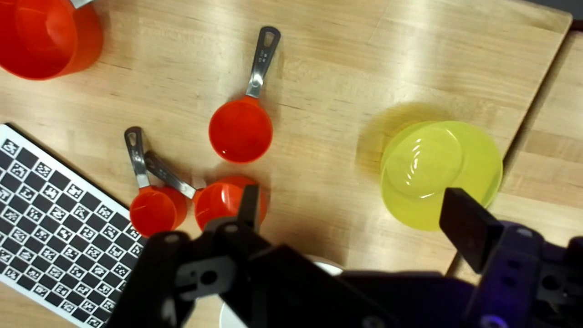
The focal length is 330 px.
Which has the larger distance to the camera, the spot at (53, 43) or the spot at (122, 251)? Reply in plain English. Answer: Looks like the spot at (122, 251).
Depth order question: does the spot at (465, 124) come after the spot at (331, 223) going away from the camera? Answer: no
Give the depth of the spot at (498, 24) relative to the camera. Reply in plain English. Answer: That's 12.8 inches.
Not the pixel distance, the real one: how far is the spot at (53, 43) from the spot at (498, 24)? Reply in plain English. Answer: I get 17.2 inches.
